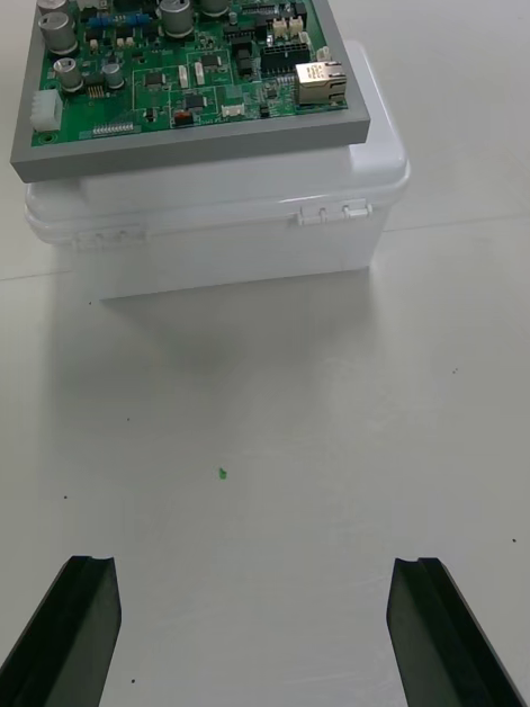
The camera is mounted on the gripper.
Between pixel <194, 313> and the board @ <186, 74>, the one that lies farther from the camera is pixel <194, 313>.
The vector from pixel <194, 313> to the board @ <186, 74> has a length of 174mm.
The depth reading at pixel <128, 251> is 312mm.
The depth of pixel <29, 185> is 268mm.
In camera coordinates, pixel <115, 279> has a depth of 344mm.
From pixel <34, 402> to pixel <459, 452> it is 319mm.
